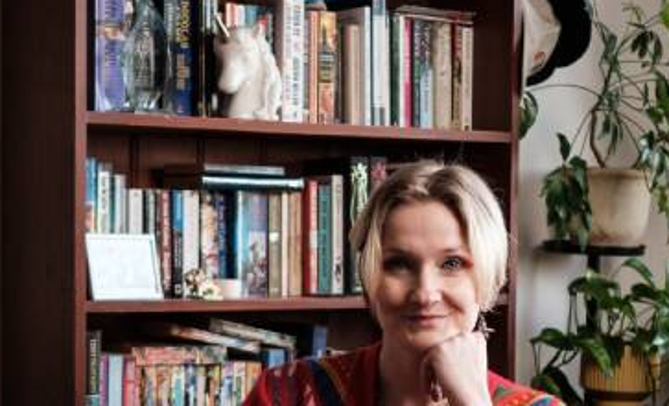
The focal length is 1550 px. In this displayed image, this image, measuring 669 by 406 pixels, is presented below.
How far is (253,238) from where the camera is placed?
3.21m

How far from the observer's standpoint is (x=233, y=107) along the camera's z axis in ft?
10.2

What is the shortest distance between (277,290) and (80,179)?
557 mm

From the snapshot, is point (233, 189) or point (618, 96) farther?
point (618, 96)

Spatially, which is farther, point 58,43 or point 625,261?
point 625,261

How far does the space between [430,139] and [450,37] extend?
273 mm

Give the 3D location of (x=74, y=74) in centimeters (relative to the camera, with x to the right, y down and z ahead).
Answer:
(-47, -23, 285)

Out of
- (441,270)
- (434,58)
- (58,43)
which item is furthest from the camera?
(434,58)

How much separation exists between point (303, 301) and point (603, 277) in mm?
950

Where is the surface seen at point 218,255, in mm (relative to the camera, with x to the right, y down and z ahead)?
(-238, 108, 3178)

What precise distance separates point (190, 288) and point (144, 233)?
144mm

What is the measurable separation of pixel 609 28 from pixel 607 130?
377mm

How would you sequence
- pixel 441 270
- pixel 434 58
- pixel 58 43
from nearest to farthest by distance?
pixel 441 270
pixel 58 43
pixel 434 58

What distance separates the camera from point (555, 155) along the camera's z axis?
3.86 m

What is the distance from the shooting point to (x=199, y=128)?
9.93 ft

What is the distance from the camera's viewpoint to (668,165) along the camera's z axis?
3598mm

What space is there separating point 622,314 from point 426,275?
1.65 m

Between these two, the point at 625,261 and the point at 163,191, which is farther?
the point at 625,261

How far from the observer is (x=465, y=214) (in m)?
2.04

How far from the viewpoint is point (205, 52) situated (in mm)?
3124

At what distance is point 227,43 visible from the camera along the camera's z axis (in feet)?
10.2

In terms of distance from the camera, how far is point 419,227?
6.68 feet

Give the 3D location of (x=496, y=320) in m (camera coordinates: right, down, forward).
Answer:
(0.36, 0.26, 3.43)
